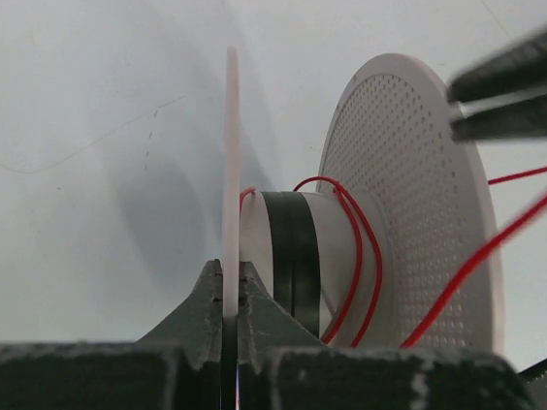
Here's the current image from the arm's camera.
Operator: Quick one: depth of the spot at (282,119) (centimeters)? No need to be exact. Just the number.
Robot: 35
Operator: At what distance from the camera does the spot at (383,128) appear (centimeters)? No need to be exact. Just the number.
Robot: 17
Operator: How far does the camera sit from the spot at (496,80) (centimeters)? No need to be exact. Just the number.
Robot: 8
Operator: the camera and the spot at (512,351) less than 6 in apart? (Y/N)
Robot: N
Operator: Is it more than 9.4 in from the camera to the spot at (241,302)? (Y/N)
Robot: N
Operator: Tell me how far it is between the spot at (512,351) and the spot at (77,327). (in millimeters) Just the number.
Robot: 332
